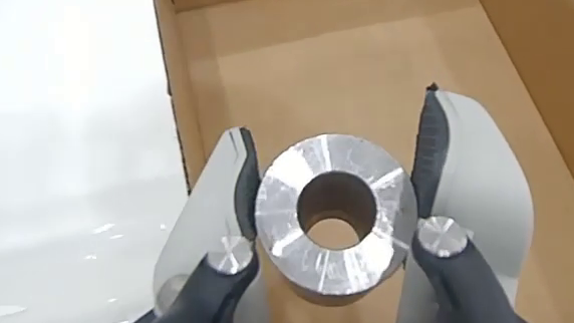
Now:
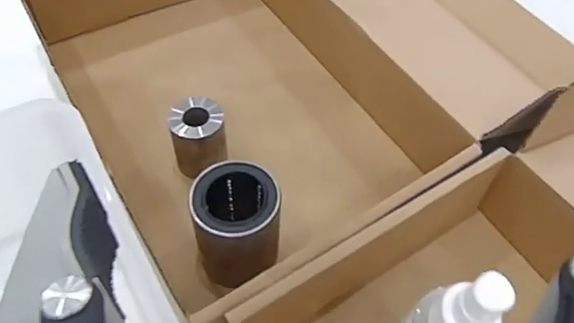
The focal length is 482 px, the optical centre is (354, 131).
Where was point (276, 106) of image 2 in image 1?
hidden
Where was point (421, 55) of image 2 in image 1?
out of view
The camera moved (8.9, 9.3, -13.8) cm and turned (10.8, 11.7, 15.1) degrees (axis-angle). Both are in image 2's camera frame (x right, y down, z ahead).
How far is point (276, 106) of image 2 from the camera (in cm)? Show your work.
Match in image 1: hidden, so can't triangulate
Estimated depth ≈ 40.4 cm
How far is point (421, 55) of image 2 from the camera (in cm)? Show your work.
Match in image 1: out of view, so can't triangulate
Estimated depth ≈ 39.4 cm
